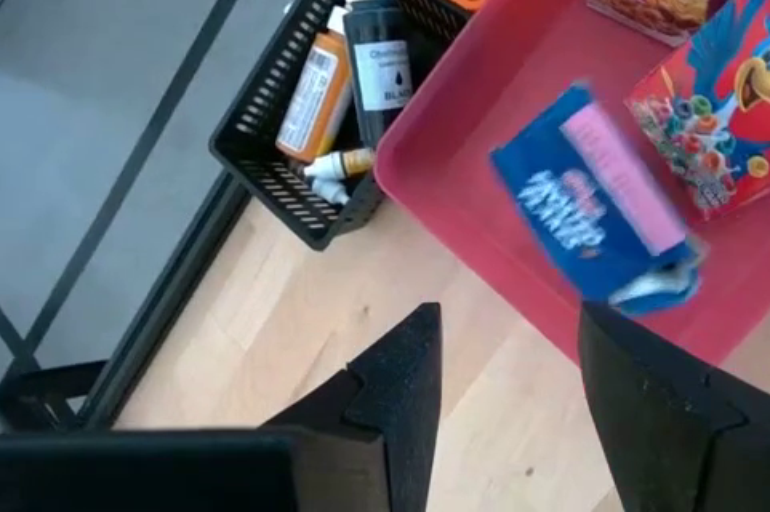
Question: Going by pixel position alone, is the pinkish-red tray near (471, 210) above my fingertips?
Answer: Yes.

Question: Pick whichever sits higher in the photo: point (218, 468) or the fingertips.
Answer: In the photo, the fingertips appear higher than point (218, 468).

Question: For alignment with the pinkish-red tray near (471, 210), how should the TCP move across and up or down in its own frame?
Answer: To center the pinkish-red tray near (471, 210) on the tool axis, the gripper moves 0.003 m left and 0.041 m down.

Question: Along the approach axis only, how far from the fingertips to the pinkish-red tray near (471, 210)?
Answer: The forward distance from the fingertips along the approach axis to the pinkish-red tray near (471, 210) is 0.204 m.

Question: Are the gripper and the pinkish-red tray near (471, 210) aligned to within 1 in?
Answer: No

